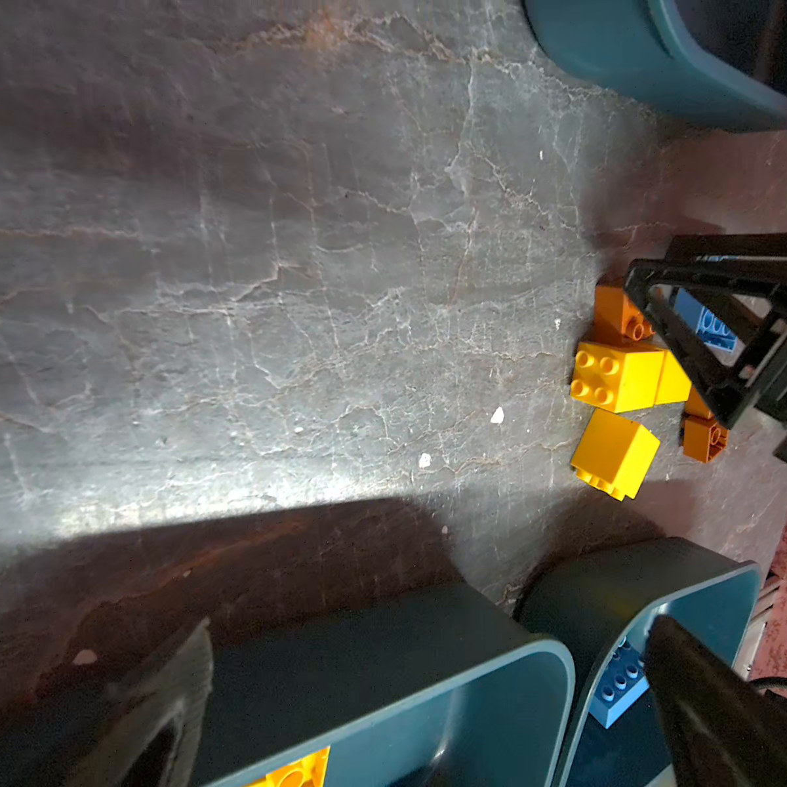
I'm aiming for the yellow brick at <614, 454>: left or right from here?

Right, as far as I can tell.

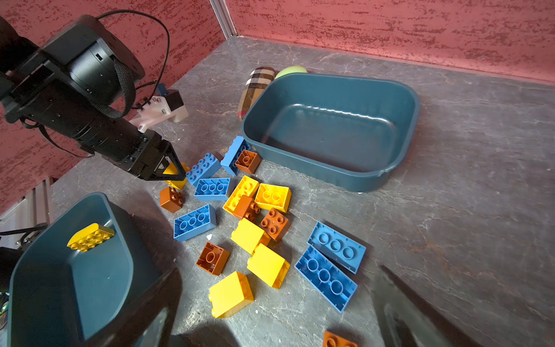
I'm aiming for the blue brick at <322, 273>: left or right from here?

Right, as far as I can tell.

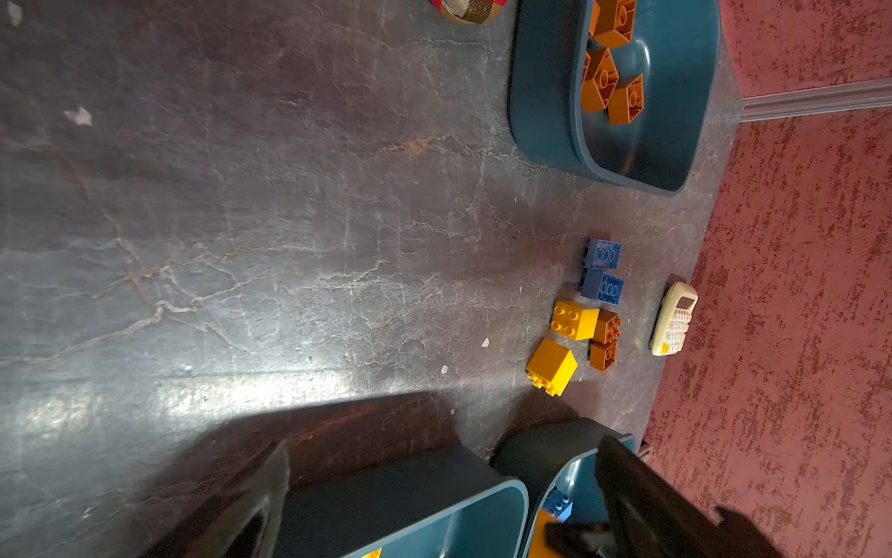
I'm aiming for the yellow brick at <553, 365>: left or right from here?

Right, as far as I can tell.

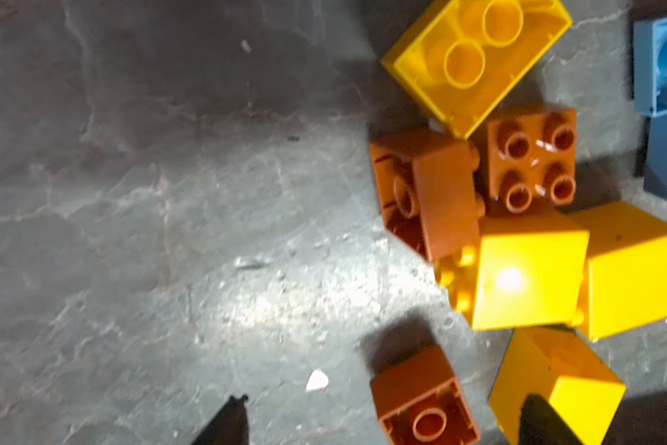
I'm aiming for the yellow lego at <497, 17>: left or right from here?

Right, as far as I can tell.

